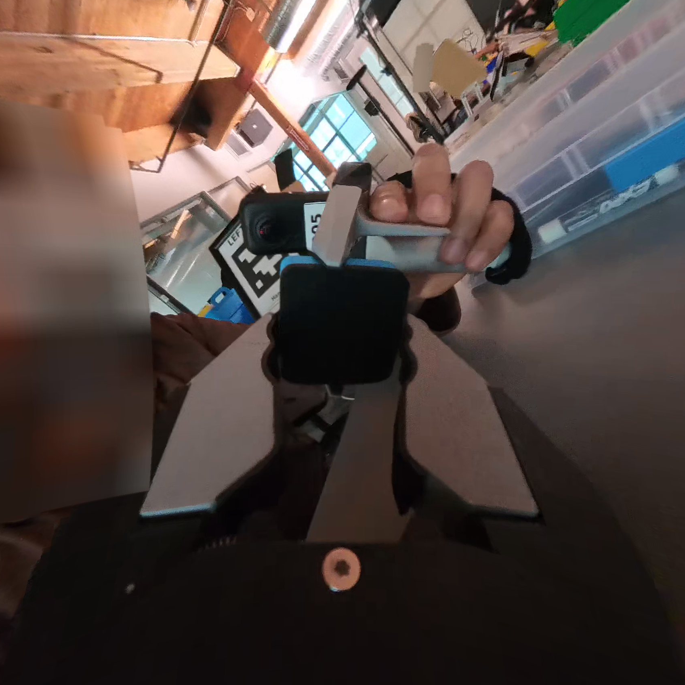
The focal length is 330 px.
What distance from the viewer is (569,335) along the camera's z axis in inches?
8.89

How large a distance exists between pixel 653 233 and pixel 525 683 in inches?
11.91

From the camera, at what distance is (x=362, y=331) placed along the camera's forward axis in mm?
131

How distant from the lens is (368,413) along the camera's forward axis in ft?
1.131

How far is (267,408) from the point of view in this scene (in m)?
0.084

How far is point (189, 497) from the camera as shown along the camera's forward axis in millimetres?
63

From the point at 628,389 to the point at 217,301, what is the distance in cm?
215.9

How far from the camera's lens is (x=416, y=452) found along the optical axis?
0.240 ft

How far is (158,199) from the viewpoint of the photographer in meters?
4.303

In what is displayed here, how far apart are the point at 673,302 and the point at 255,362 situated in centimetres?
23.5

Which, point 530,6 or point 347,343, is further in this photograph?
point 530,6

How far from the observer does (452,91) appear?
1562mm

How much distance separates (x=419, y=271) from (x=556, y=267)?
0.155 metres

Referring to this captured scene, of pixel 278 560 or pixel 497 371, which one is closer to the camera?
pixel 278 560

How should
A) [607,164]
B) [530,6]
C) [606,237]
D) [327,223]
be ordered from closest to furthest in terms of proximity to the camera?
[327,223] → [607,164] → [606,237] → [530,6]

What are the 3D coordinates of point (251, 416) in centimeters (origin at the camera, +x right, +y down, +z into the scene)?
(-2.3, 1.8, 8.1)

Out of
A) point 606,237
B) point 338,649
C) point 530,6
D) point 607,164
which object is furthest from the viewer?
point 530,6

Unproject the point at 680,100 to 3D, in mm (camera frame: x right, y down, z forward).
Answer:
(215, -154, 211)

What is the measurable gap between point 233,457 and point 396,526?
18.7 cm

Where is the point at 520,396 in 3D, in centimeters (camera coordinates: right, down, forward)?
(11.9, 3.6, 21.9)

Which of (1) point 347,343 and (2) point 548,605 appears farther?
(1) point 347,343

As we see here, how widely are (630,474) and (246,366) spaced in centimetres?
17.3

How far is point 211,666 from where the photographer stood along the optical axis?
40mm
